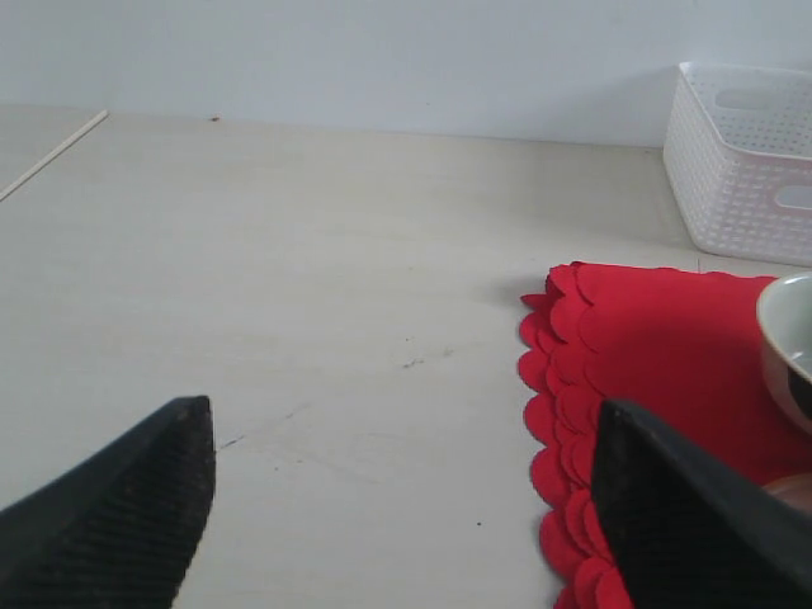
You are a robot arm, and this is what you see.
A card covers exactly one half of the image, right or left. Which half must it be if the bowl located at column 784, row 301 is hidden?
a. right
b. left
a
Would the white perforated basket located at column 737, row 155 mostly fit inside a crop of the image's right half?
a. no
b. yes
b
